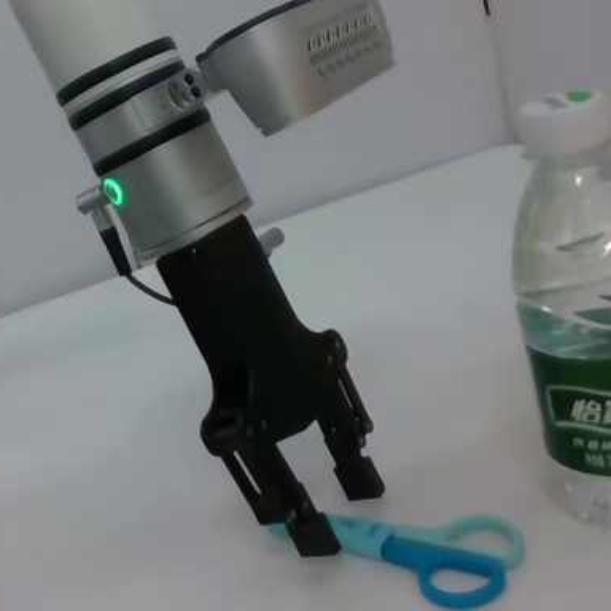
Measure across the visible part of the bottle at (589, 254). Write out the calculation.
Real size: about 18.0 cm
Edge pixels: (589, 91), (589, 519)
Size in the image = 519 - 91 = 428 px
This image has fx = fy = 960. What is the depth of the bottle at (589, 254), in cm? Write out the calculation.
Depth = focal length * real size / size in the image = 960 * 18.0 / 428 = 40.4 cm
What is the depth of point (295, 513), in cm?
41.8
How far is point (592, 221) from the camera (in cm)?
37.4
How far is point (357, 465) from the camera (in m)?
0.451
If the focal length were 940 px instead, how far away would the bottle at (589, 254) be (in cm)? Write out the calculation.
Depth = focal length * real size / size in the image = 940 * 18.0 / 428 = 39.5 cm
